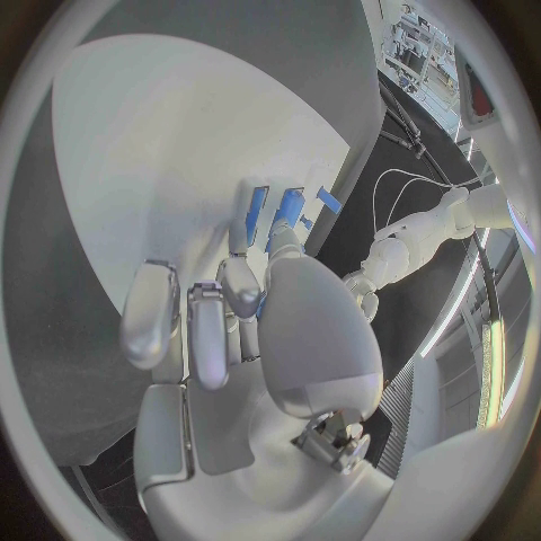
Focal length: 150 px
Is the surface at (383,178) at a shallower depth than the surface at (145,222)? Nope
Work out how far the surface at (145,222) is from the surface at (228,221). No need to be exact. 7 cm
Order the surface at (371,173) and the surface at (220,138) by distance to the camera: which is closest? The surface at (220,138)
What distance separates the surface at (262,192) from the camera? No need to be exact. 11 cm
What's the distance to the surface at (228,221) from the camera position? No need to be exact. 12 cm
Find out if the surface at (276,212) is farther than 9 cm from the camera Yep
